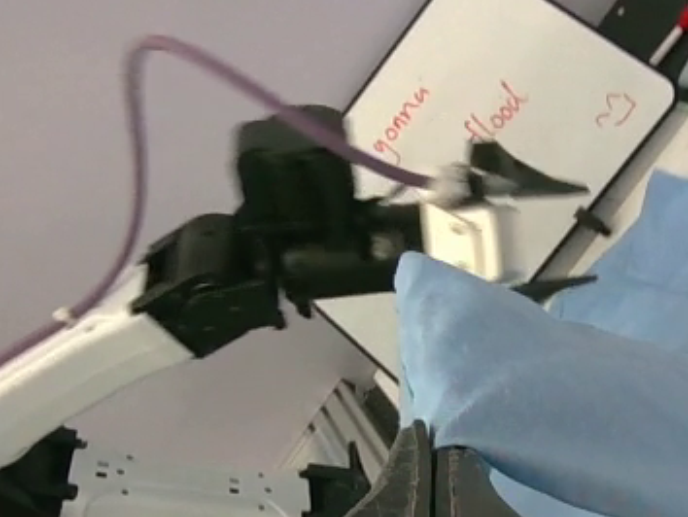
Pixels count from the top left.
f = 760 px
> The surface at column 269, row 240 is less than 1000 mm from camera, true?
Yes
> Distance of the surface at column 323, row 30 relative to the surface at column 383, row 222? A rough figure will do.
449 mm
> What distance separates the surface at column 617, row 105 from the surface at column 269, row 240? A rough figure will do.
452 mm
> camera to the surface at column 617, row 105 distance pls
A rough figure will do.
755 mm
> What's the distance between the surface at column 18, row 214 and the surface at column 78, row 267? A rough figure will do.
78 mm
